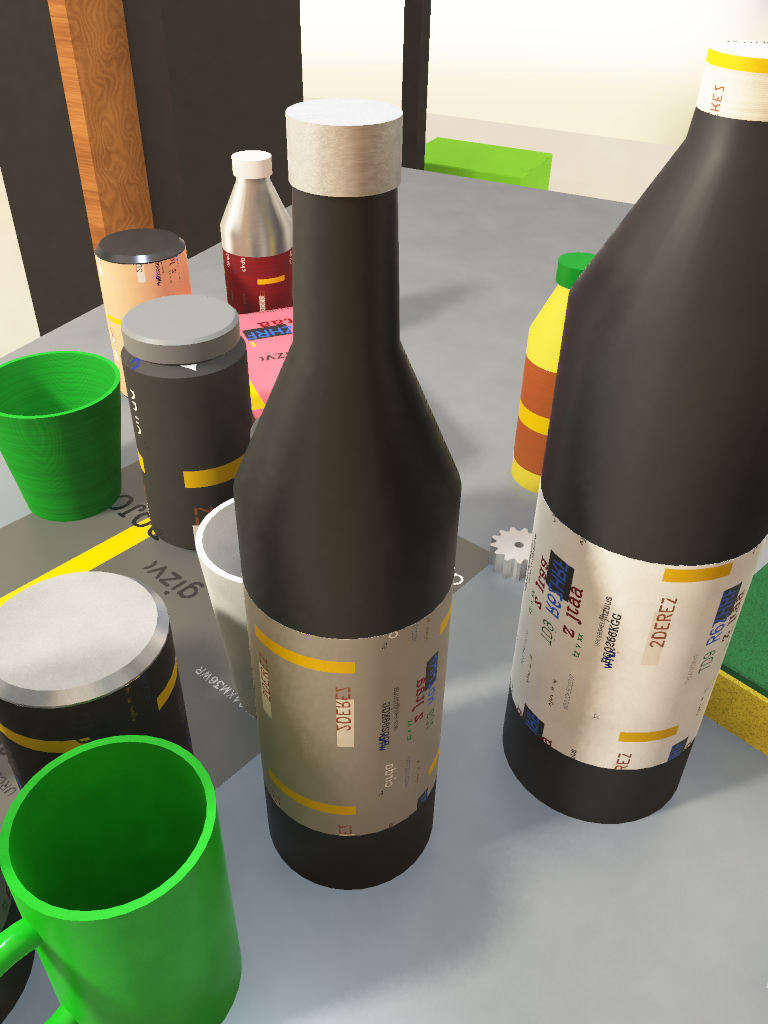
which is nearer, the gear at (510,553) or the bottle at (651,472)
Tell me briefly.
Should be the bottle.
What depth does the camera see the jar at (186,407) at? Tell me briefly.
The jar at (186,407) sits about 19.1 in away.
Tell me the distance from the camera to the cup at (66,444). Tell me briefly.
Roughly 20.9 in.
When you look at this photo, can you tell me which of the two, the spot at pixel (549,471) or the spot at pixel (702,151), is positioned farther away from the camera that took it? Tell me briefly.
I think the spot at pixel (549,471).
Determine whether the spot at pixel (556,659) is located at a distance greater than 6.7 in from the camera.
yes
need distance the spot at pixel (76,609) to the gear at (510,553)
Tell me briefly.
Roughly 10.7 in.
